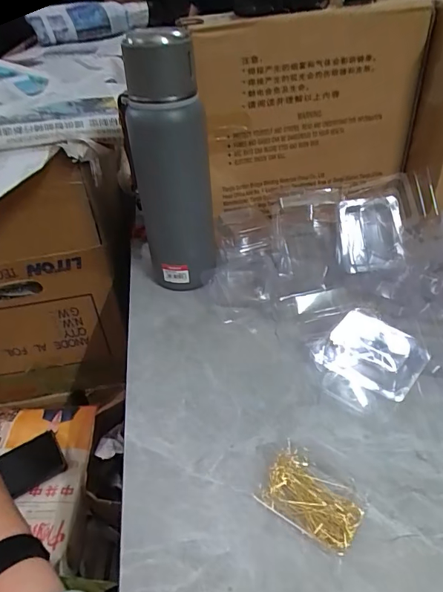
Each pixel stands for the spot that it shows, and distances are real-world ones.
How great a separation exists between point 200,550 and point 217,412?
0.377 ft

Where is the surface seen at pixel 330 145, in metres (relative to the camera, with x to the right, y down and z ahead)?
(0.141, -0.194, 0.551)

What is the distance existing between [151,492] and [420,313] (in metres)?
0.331

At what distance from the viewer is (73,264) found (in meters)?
0.666

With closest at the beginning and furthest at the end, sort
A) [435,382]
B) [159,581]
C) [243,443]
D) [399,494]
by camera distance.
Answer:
[159,581] < [399,494] < [243,443] < [435,382]

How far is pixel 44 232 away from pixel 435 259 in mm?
533

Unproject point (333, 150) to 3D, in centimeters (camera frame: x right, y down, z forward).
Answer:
(14.7, -19.0, 55.7)

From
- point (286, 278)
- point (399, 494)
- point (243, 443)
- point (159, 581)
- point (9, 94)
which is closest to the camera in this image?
point (159, 581)

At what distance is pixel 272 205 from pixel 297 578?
430mm

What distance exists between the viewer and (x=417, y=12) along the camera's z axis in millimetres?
481

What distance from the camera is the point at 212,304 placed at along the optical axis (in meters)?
0.508

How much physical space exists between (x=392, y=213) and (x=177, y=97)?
299 mm

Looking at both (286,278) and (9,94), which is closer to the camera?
(286,278)

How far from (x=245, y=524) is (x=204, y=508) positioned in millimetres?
34

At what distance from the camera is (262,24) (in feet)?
1.446

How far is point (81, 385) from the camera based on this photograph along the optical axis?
835mm

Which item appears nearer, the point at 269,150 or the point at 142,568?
the point at 142,568

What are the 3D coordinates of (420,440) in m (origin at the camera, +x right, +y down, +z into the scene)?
(0.167, 0.121, 0.357)

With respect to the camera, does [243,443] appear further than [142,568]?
Yes

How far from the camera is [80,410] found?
73.0cm

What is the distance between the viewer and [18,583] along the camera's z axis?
0.873ft

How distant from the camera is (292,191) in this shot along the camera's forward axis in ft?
1.888

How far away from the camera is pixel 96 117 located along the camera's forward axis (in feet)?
1.827
